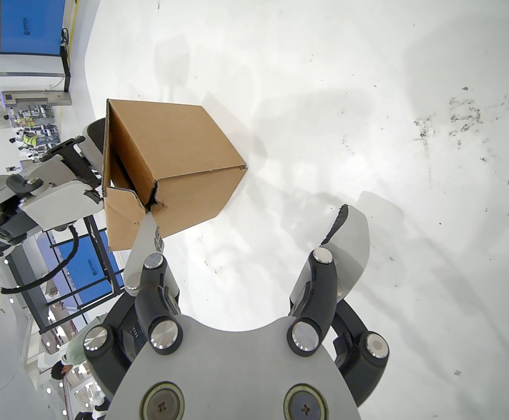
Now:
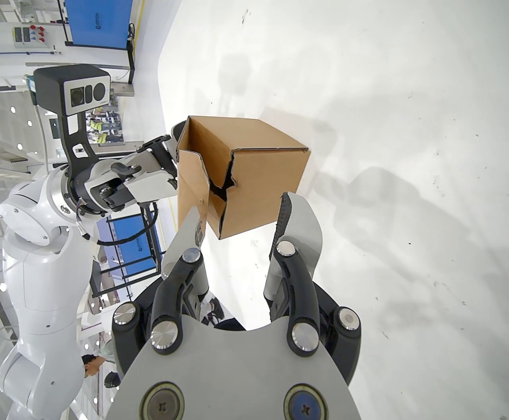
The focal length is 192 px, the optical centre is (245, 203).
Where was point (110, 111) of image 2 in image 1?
[46, 123]
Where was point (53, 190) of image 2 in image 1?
out of view
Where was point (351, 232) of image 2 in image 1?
[281, 207]
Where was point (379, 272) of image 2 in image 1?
[310, 242]
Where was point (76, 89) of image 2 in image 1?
out of view
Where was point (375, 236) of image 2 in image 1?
[301, 205]
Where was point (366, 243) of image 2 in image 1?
[295, 215]
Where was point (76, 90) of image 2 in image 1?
out of view
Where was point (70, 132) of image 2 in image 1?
out of view
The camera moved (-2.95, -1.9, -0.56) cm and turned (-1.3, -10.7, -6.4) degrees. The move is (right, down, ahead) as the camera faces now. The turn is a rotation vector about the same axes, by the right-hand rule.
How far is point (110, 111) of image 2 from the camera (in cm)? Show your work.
Match in image 1: (46, 123)
Lens distortion: too large to triangulate
Depth ≈ 408.0 cm
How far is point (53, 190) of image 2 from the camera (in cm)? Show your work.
Match in image 1: out of view, so can't triangulate
Depth ≈ 20.6 cm
